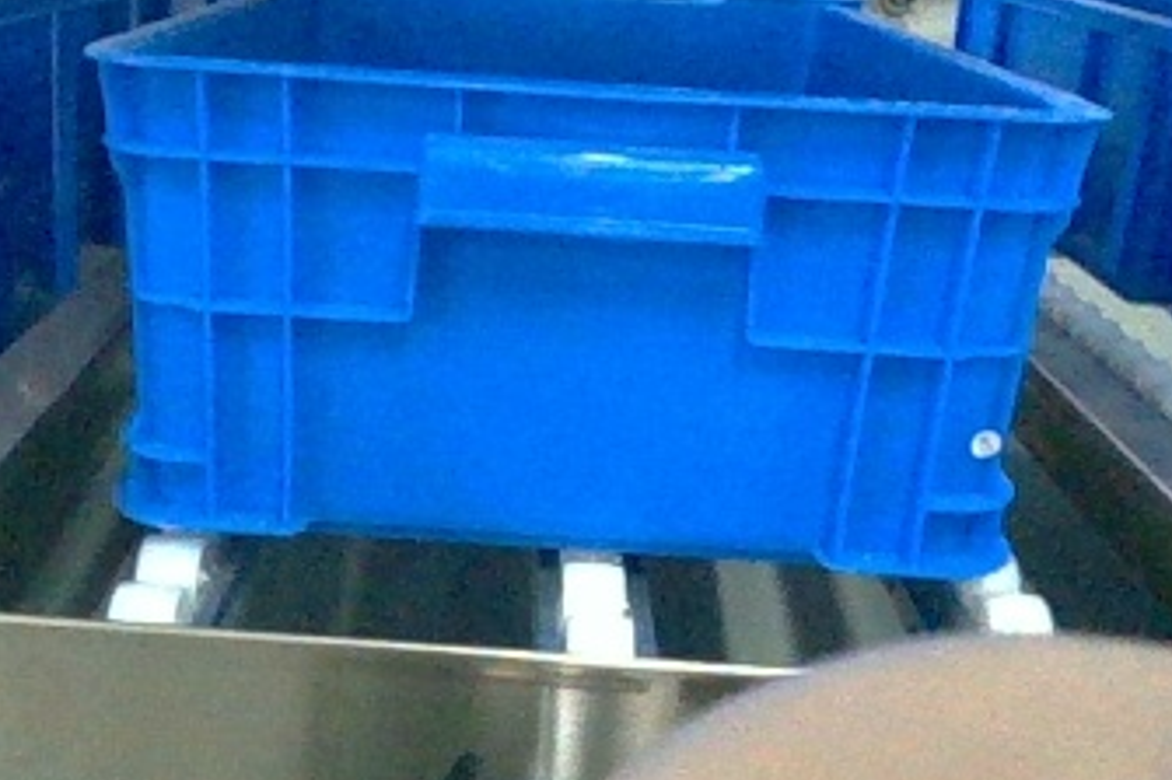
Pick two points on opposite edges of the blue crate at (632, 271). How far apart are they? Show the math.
Physical size ≈ 29.2 cm
Endpoints: (126, 240), (1037, 297)
Size in the image = √((1037 - 126)² + (297 - 240)²) = 913 px
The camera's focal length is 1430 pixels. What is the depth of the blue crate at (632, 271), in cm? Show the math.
Depth = focal length × physical size / size in the image = 1430 × 29.2 / 913 = 45.7 cm
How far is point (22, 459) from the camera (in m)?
0.539
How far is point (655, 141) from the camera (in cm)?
43.2
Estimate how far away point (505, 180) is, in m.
0.425
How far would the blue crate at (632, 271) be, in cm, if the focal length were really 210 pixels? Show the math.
Depth = focal length × physical size / size in the image = 210 × 29.2 / 913 = 6.7 cm
